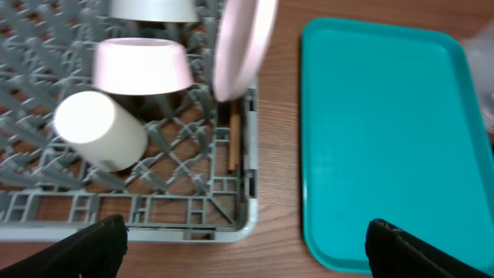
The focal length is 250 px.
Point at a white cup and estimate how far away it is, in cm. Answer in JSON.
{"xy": [96, 132], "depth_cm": 24.1}
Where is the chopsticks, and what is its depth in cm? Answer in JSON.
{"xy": [234, 141], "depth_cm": 34.2}
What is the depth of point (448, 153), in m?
0.400
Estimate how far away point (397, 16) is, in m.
0.496
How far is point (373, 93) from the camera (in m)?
0.424
